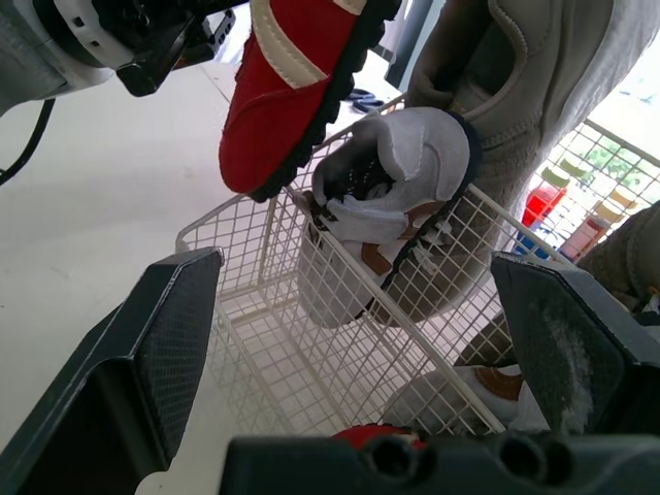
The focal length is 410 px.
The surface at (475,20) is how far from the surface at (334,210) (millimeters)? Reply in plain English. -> The actual distance between the surface at (334,210) and the surface at (475,20) is close to 117mm.
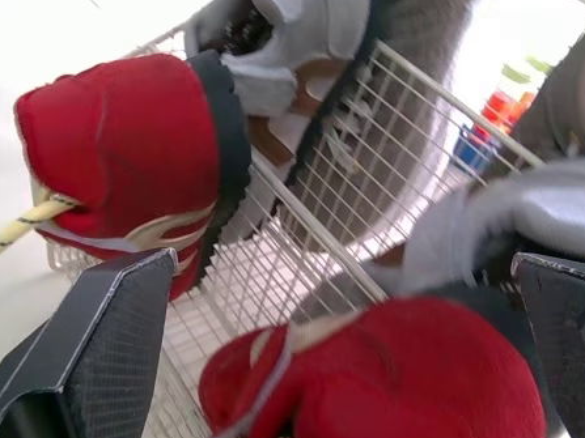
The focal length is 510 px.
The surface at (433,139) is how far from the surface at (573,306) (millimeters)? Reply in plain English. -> The actual distance between the surface at (573,306) and the surface at (433,139) is close to 188mm.
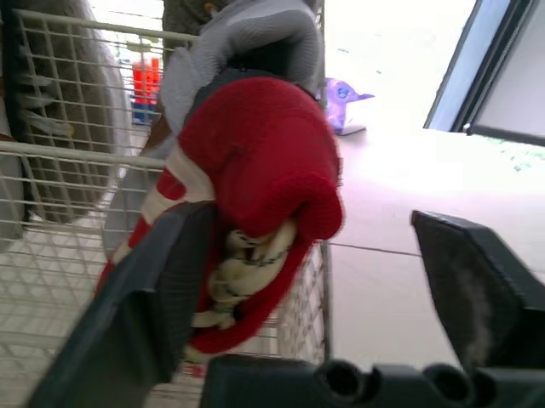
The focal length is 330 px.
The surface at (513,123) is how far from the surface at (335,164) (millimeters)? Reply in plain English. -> The actual distance between the surface at (335,164) and the surface at (513,123) is close to 1002mm.
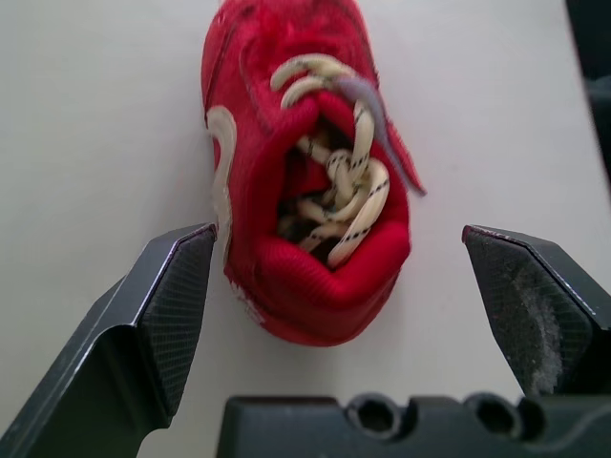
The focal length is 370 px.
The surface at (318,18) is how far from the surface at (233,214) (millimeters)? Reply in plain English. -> The actual distance between the surface at (233,214) and the surface at (318,18) is close to 78mm.
